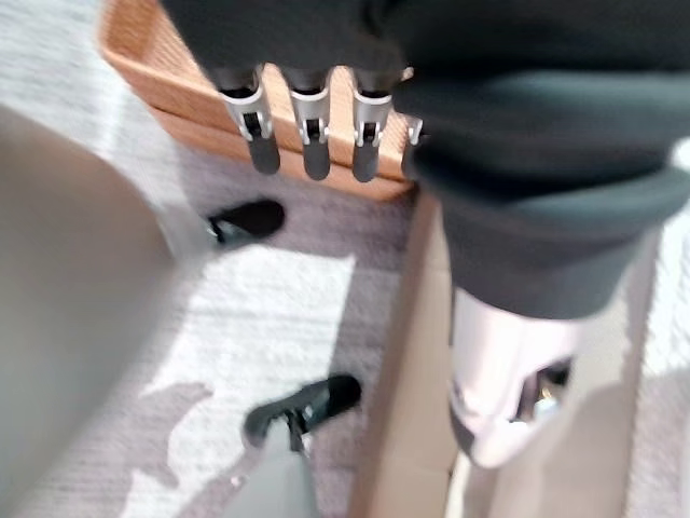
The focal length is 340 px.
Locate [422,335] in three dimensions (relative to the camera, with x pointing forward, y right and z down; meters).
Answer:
(0.390, 0.080, 0.065)

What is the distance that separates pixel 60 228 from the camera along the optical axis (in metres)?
0.154

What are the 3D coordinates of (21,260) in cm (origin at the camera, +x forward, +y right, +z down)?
(13.1, -12.9, -0.7)

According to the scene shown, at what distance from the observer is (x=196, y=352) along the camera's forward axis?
54.6cm

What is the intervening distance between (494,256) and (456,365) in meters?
0.071

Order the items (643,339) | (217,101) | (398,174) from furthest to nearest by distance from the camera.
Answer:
(398,174) → (217,101) → (643,339)

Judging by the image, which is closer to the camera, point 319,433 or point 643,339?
point 643,339

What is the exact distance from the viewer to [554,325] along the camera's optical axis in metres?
0.102

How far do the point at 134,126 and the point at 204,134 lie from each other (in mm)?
133

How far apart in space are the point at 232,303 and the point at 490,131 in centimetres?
54.6

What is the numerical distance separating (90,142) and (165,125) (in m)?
0.131

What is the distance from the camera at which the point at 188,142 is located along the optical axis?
52.3 cm

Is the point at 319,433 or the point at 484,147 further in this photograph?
the point at 319,433

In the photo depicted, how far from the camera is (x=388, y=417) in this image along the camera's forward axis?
0.387m

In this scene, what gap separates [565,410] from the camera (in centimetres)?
30.2

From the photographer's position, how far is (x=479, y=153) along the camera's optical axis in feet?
0.230

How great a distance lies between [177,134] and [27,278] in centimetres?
44.6

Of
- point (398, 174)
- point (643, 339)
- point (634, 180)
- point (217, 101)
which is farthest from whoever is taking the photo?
point (398, 174)

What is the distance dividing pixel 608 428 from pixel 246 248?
0.506m

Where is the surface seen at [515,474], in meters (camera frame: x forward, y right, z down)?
(0.320, 0.153, 0.184)

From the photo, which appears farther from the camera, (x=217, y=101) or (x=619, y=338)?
(x=217, y=101)

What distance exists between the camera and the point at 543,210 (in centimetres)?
6.7

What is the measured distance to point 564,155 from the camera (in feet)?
0.203
